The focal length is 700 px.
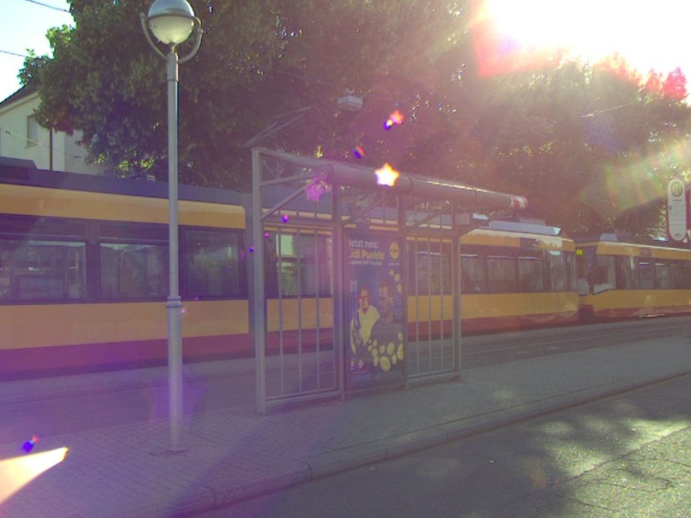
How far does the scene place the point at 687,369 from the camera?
12.5 m

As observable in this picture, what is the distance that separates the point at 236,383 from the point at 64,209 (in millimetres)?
3766

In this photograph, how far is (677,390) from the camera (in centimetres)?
1025

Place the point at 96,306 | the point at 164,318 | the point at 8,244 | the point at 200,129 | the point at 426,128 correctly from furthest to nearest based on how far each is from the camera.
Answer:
the point at 426,128
the point at 200,129
the point at 164,318
the point at 96,306
the point at 8,244

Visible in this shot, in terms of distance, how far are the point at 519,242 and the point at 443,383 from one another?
1299 centimetres

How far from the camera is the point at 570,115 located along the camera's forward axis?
31.6 meters

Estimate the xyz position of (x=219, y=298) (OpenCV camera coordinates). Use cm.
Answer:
(-233, 71, 1277)

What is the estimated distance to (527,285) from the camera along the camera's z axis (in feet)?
73.9

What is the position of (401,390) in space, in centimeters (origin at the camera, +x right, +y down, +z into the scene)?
(65, 156, 894)

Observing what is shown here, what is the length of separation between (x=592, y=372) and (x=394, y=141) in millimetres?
16002

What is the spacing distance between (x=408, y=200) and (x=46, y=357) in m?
5.74

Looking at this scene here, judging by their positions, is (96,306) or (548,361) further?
(548,361)

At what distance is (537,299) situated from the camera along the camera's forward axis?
2260 centimetres

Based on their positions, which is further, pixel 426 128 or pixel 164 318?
pixel 426 128

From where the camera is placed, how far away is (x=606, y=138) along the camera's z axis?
35.0 metres

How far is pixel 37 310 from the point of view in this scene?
995 cm

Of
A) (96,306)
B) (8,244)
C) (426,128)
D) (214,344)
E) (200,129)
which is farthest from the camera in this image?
(426,128)

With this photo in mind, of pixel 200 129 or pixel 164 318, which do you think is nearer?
pixel 164 318

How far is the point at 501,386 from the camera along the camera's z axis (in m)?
9.74

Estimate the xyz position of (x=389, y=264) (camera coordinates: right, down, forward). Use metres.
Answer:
(0.50, 0.07, 9.07)

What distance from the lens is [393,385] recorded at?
9.31m

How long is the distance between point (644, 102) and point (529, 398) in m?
30.8

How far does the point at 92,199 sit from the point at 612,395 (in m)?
7.97
